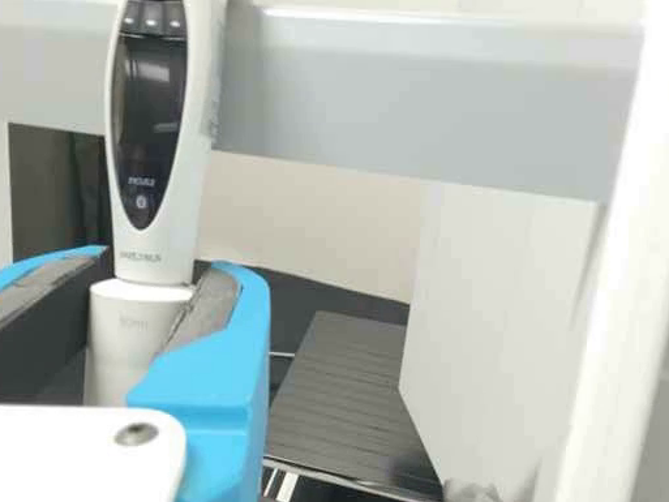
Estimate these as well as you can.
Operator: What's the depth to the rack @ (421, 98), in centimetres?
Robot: It's 17.8 cm away.
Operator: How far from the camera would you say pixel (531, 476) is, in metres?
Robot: It's 0.313 m away.
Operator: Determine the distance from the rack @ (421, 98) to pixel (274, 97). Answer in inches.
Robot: It's about 2.0 in.
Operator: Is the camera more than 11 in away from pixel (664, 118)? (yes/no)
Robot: no
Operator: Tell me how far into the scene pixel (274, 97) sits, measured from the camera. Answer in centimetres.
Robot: About 19.1 cm from the camera.
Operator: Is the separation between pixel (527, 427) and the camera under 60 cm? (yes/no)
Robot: yes
